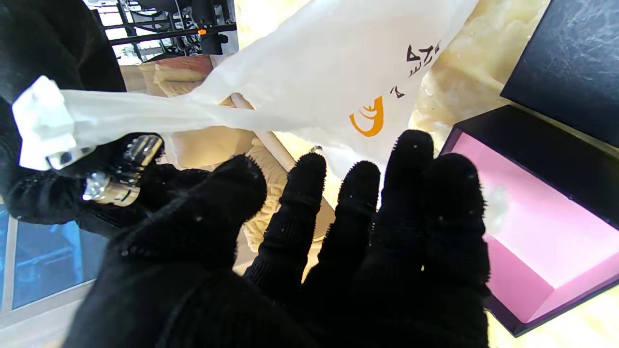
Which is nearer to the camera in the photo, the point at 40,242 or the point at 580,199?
the point at 580,199

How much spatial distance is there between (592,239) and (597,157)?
0.250 ft

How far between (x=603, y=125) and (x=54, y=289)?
0.649 m

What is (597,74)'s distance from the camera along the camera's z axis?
0.158 meters

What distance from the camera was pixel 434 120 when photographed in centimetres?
29.7

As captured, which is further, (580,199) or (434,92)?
(434,92)

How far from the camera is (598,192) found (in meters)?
0.152

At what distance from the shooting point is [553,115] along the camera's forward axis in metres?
0.184

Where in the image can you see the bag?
[338, 72]

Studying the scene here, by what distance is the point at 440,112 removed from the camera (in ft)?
0.941

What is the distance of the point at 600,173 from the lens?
6.45 inches

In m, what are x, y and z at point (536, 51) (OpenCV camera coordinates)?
(0.160, -0.088, 0.181)

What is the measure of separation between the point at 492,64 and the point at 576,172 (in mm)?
118

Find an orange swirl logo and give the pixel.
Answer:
[367, 117]

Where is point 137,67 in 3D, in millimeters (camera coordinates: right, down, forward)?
(-624, -407, 966)

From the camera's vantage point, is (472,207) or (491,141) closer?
(472,207)

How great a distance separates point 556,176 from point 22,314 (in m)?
0.625

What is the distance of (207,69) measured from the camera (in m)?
1.017

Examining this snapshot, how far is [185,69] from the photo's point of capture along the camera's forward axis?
3.285 ft
